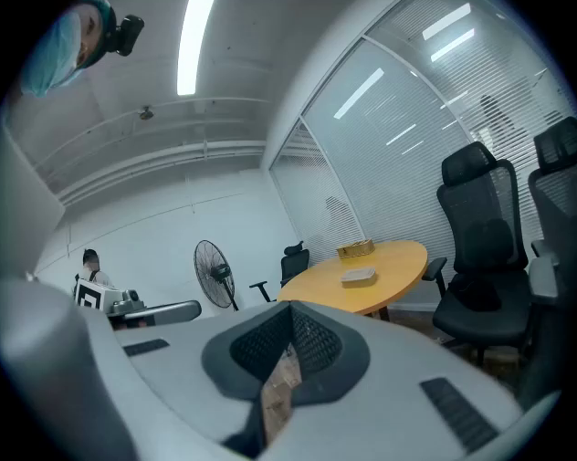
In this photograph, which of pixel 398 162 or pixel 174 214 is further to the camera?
pixel 174 214

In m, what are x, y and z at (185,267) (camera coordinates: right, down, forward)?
(-1.545, 0.549, 1.764)

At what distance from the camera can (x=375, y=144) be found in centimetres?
94.3

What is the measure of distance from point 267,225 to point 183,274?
5.045 ft

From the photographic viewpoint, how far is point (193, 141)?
186.4 centimetres

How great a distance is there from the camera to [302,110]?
138.3cm

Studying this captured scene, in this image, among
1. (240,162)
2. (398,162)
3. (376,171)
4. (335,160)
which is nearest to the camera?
(398,162)

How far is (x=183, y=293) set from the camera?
5.402ft

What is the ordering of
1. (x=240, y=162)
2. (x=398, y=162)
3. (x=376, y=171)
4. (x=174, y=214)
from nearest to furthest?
1. (x=398, y=162)
2. (x=376, y=171)
3. (x=174, y=214)
4. (x=240, y=162)

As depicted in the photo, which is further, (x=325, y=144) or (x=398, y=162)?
(x=325, y=144)

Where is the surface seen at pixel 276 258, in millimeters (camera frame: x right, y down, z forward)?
(-205, 471, 2260)

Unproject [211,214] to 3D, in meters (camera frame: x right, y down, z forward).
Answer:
(-1.280, -0.259, 2.114)

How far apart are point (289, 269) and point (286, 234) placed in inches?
26.77

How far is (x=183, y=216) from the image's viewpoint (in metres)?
1.922

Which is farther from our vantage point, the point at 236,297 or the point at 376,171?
the point at 236,297

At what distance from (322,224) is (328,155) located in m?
0.834

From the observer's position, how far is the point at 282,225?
2438mm

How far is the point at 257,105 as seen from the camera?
2073 millimetres

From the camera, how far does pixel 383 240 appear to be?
1.142 meters

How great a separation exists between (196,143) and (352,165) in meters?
2.171

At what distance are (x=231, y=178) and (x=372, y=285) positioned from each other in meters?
2.673

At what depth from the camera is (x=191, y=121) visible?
67.12 inches

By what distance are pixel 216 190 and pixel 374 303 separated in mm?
2622
